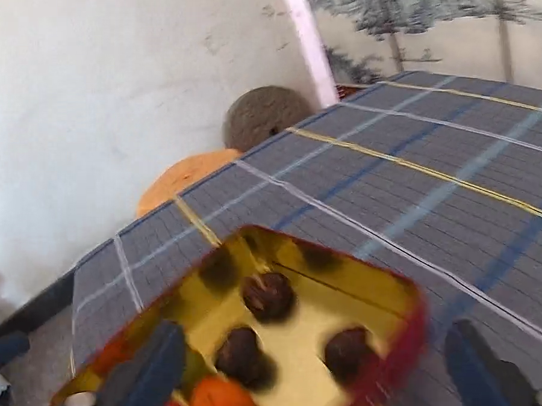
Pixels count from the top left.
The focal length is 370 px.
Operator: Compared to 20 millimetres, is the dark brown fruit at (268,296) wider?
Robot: yes
